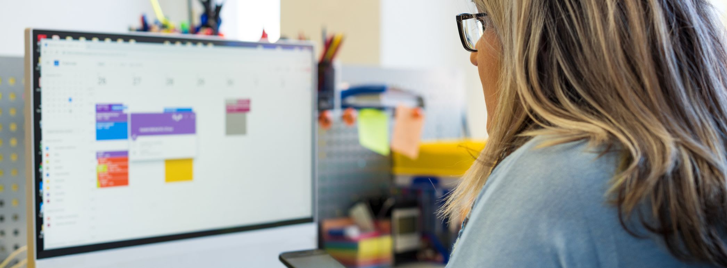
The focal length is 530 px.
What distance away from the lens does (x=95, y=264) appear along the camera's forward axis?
27.1 inches

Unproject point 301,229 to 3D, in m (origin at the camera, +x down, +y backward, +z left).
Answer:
(0.15, -0.85, 0.10)

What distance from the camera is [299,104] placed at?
845 mm

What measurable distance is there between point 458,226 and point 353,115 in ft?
1.11

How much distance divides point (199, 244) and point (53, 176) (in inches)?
8.3

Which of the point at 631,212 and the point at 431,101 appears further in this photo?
the point at 431,101

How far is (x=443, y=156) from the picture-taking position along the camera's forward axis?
1151 millimetres

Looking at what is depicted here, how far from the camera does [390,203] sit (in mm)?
1159

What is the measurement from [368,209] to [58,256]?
0.64 metres

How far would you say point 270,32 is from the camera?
3.22 ft

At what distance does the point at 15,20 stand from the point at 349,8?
4.11ft

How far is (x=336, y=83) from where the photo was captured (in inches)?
43.8

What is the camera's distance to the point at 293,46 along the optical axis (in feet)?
2.74

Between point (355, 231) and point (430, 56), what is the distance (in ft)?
4.72

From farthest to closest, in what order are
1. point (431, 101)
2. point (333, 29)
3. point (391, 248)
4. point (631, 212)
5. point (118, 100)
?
point (333, 29) > point (431, 101) > point (391, 248) > point (118, 100) > point (631, 212)

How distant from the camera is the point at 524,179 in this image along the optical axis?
38cm

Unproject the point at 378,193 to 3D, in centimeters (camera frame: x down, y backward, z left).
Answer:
(14, -123, -3)

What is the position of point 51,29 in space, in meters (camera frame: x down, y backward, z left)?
(-0.13, -0.66, 0.39)

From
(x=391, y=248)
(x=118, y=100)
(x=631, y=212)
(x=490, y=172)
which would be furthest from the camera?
(x=391, y=248)

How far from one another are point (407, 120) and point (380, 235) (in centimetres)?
27

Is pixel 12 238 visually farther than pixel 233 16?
No

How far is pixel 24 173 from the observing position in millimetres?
802
